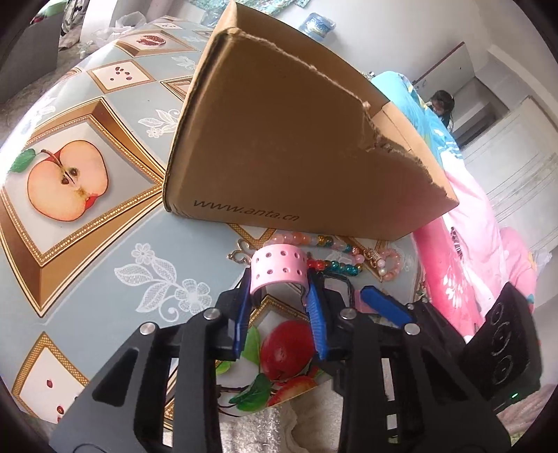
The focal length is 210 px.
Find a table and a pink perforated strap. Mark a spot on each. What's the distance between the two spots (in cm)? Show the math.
Table: at (105, 216), depth ≈ 9.7 cm
Pink perforated strap: at (279, 268), depth ≈ 10.4 cm
Offset in the image plane ≈ 10.8 cm
Depth offset = 10.4 - 9.7 = 0.7 cm
Straight-line distance = √(offset in the image plane² + depth offset²) = √(10.8² + 0.7²) = 10.8 cm
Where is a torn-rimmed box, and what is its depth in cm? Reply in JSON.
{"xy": [279, 139], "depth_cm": 8.8}
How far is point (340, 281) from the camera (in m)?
0.18
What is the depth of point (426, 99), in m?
1.90
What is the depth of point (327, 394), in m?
0.12
